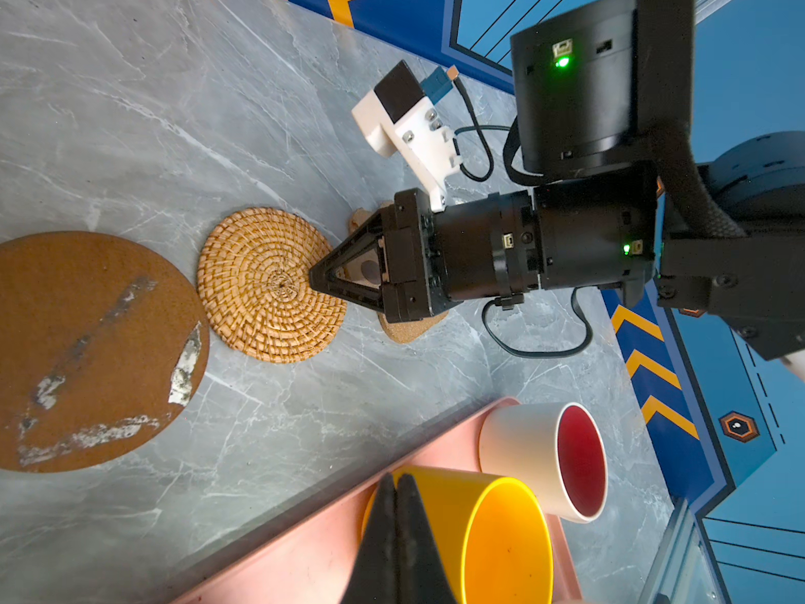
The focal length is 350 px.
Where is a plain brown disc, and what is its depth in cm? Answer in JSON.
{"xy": [61, 330], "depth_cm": 16.7}
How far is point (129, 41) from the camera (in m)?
0.23
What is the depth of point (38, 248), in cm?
16.9
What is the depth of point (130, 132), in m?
0.22
